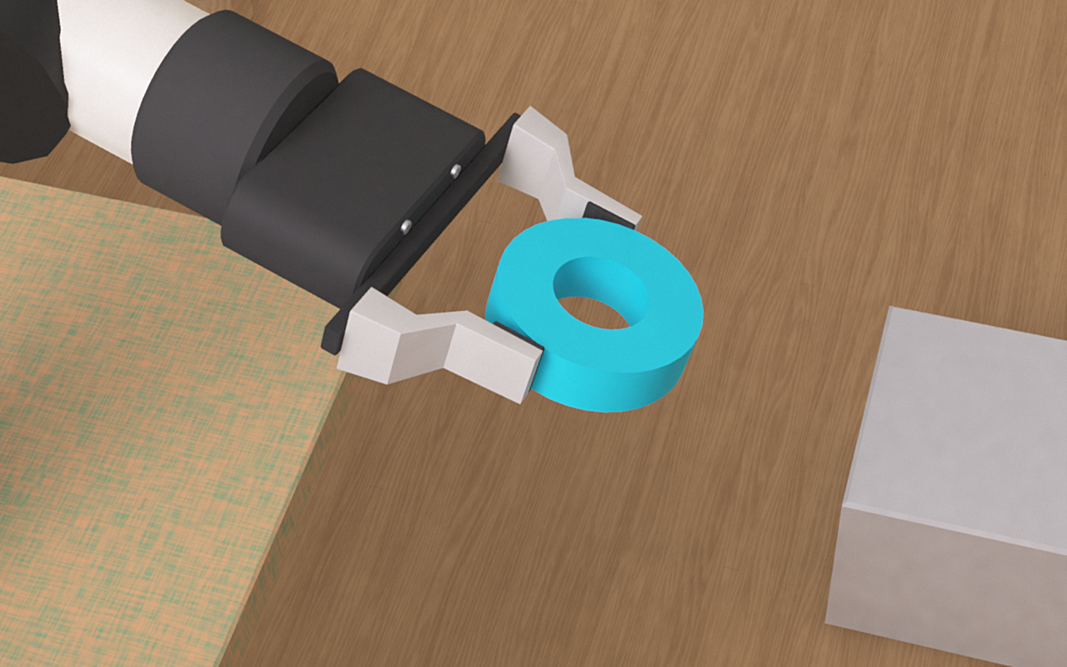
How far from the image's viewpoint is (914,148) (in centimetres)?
239.4

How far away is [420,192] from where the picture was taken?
2.074 ft

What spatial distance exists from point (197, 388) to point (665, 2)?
5.268 ft

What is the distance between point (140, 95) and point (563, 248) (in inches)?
5.73

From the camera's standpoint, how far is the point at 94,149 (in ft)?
8.063

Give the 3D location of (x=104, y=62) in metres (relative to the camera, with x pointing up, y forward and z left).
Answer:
(0.088, 0.634, 0.139)

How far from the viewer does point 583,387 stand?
0.610m

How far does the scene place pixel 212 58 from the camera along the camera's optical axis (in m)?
0.628

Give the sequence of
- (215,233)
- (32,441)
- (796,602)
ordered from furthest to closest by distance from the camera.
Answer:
(796,602) > (215,233) > (32,441)

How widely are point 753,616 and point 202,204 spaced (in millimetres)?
1450

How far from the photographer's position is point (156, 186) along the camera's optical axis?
0.648 meters

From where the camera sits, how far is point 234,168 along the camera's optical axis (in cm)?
62.4

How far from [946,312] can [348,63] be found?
834mm

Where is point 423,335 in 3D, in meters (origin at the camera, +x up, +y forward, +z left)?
(-0.001, 0.598, 0.033)

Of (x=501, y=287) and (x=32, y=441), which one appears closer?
(x=501, y=287)

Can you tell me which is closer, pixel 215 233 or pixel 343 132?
pixel 343 132

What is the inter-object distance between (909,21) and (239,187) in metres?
2.029

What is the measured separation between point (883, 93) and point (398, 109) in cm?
187.3

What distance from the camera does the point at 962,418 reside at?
1.872 meters

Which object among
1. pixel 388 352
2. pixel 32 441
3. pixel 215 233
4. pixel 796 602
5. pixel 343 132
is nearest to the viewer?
pixel 388 352

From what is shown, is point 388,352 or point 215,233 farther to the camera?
point 215,233

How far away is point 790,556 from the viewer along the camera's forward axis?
2.053 m

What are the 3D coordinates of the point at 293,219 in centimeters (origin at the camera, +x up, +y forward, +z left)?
(3.6, 61.3, 7.5)
